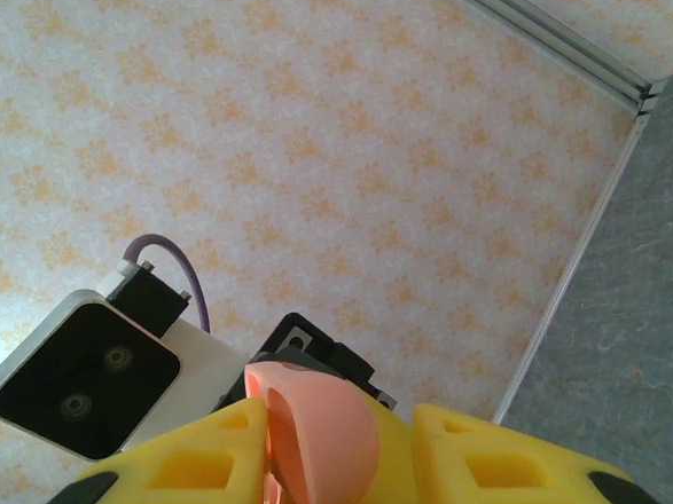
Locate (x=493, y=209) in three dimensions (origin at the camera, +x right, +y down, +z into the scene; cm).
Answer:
(26.5, -7.3, 74.7)

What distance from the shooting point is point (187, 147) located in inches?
25.76

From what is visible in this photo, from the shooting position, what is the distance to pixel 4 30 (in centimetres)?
59.8

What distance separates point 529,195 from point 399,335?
0.325 m

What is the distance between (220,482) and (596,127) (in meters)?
0.865

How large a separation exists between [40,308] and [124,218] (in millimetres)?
177

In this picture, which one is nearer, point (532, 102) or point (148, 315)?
point (148, 315)

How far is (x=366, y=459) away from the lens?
0.266 ft

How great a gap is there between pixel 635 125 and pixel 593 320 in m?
0.352

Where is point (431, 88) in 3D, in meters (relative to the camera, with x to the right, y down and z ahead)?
(0.150, -0.258, 0.701)

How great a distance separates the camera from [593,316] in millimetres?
618

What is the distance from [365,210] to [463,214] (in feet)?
0.554

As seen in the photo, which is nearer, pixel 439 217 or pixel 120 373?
pixel 120 373

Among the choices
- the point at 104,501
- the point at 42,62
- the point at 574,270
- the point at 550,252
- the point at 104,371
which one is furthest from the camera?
the point at 550,252

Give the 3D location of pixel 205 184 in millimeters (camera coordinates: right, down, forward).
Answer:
(-192, -99, 666)

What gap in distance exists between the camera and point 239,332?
27.74 inches

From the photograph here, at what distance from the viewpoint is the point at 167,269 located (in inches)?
26.51

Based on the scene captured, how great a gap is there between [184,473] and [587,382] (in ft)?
2.102

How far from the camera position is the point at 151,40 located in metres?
0.627

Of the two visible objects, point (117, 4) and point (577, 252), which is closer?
point (117, 4)

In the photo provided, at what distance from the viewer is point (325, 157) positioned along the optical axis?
689 millimetres

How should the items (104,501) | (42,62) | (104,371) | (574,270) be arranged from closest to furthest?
(104,501), (104,371), (42,62), (574,270)

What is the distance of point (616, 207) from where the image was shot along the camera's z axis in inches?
26.01
